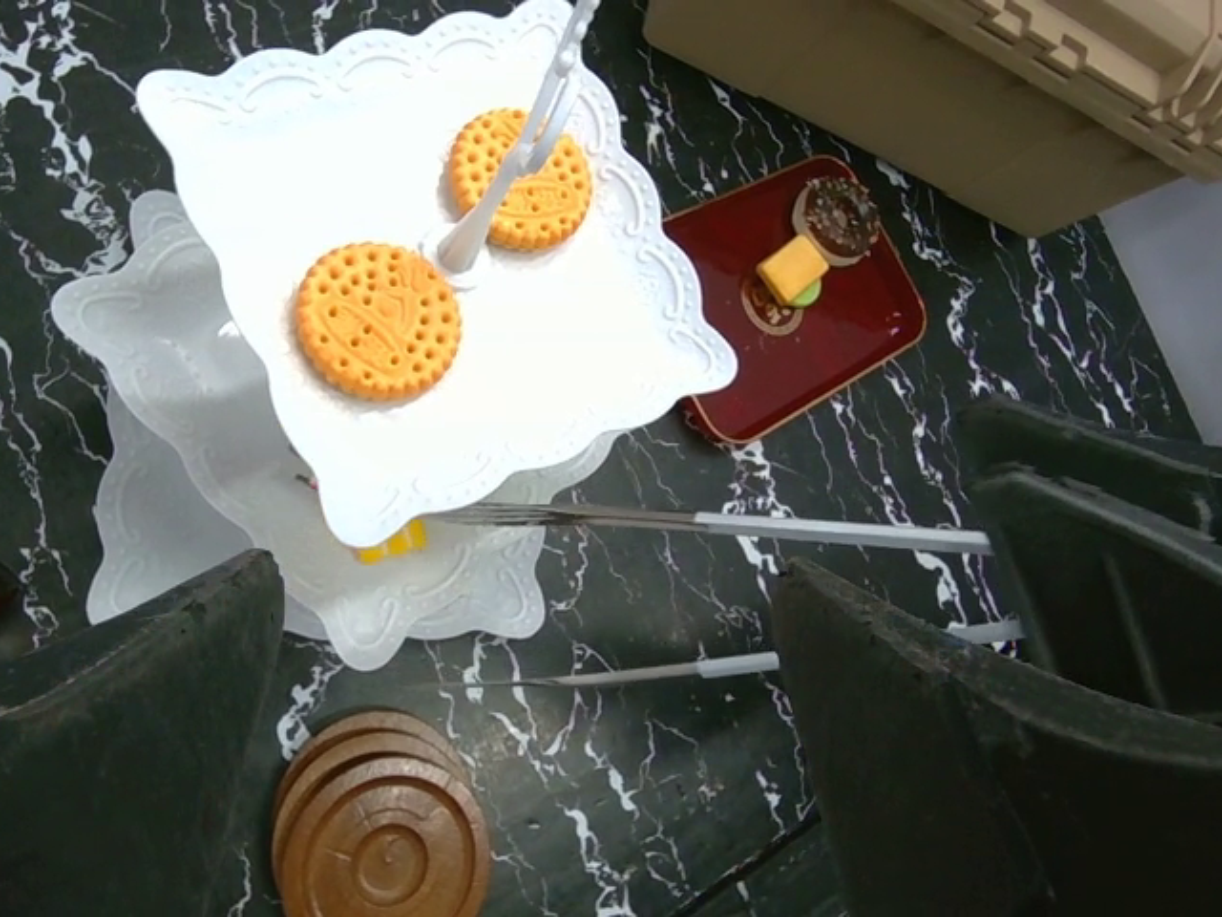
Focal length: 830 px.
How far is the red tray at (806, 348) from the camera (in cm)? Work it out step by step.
True size ≈ 17.0 cm
Edge pixels: (721, 198), (825, 398)
Size in the image = √((825 - 721)² + (398 - 198)²) = 225 px
Depth = focal length · true size / size in the image = 830 · 17.0 / 225 = 62.7 cm
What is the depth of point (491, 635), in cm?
50.4
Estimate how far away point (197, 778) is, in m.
0.11
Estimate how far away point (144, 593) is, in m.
0.42
